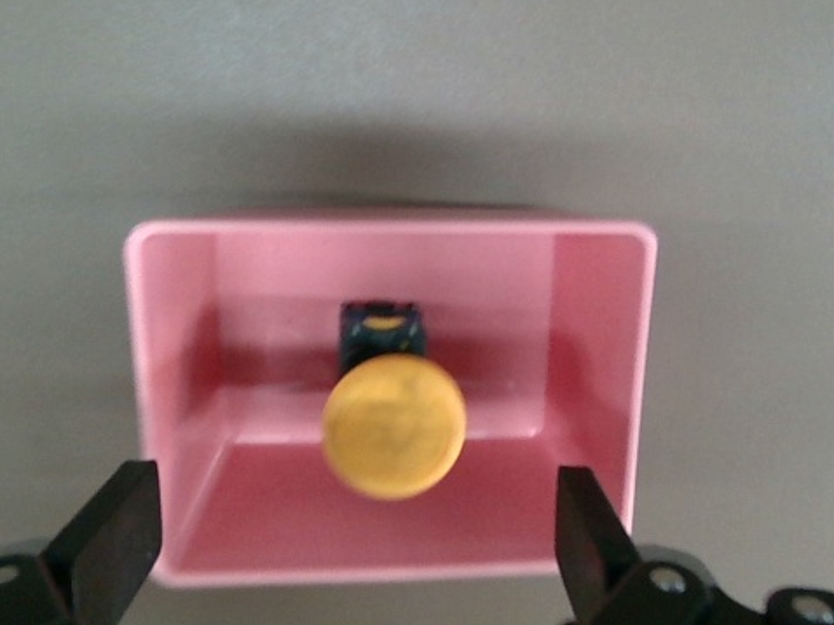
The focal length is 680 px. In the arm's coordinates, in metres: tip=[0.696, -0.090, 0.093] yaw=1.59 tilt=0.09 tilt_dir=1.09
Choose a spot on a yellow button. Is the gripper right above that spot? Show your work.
Yellow button: pixel (395, 416)
Where the gripper would land: (363, 453)
Offset right in the image ~ 0.008 m
Offset up in the image ~ 0.009 m
Image right, in the arm's axes = (cos(yaw), sin(yaw)) = (cos(1.59), sin(1.59)) = (-0.019, 1.000)
Image up, in the arm's axes = (-sin(yaw), cos(yaw)) = (-1.000, -0.019)
Move = offset right * image right + offset up * image up = 0.008 * (-0.019, 1.000) + 0.009 * (-1.000, -0.019) = (-0.009, 0.008) m
Goal = tip + move = (0.696, -0.090) + (-0.009, 0.008) = (0.687, -0.082) m
Distance to move = sqrt((-0.009)**2 + 0.008**2) = 0.012 m
Lined up (within 0.02 m)? 0.012 < 0.02, so yes
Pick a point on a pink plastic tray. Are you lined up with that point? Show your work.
Pink plastic tray: pixel (534, 302)
Where the gripper would land: (363, 453)
Offset right in the image ~ 0.068 m
Offset up in the image ~ 0.018 m
Image right, in the arm's axes = (cos(yaw), sin(yaw)) = (cos(1.59), sin(1.59)) = (-0.019, 1.000)
Image up, in the arm's axes = (-sin(yaw), cos(yaw)) = (-1.000, -0.019)
Move = offset right * image right + offset up * image up = 0.068 * (-0.019, 1.000) + 0.018 * (-1.000, -0.019) = (-0.019, 0.068) m
Goal = tip + move = (0.696, -0.090) + (-0.019, 0.068) = (0.677, -0.022) m
Distance to move = sqrt((-0.019)**2 + 0.068**2) = 0.071 m
Lined up (within 0.02 m)? 0.071 >= 0.02, so no
